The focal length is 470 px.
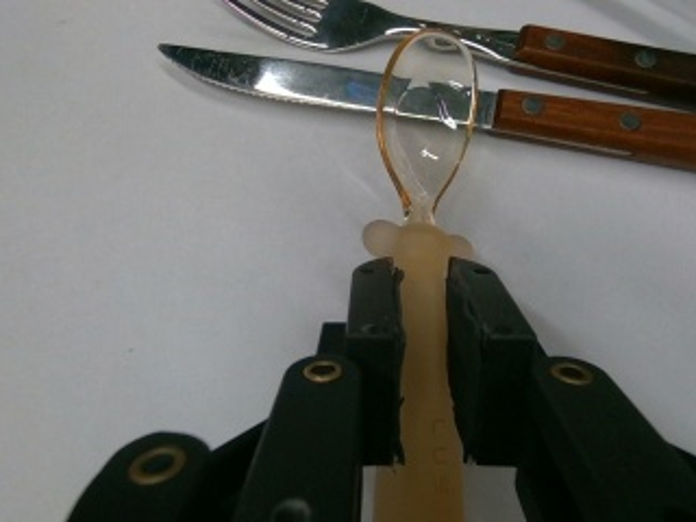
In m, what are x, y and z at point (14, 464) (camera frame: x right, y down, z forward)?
(-0.079, 0.048, 0.115)

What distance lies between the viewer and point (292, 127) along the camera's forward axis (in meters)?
0.144

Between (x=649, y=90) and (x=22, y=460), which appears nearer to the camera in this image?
(x=22, y=460)

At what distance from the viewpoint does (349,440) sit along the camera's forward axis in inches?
2.18

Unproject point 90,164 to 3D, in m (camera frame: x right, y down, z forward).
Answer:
(-0.077, -0.029, 0.144)

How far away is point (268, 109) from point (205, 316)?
0.066 m

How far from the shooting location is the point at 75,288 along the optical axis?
0.427ft

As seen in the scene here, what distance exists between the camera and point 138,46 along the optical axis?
160 mm

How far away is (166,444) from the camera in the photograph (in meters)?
0.060

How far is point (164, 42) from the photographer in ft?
0.526

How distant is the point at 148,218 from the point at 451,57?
97mm

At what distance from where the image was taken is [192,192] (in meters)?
0.138

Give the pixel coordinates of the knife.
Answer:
(533, 116)

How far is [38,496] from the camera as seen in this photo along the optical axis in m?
0.112

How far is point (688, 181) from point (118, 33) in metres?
0.186

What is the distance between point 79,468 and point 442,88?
131 mm

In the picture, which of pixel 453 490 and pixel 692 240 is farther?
pixel 692 240

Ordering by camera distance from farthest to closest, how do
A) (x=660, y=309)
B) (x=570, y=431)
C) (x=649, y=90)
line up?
1. (x=649, y=90)
2. (x=660, y=309)
3. (x=570, y=431)
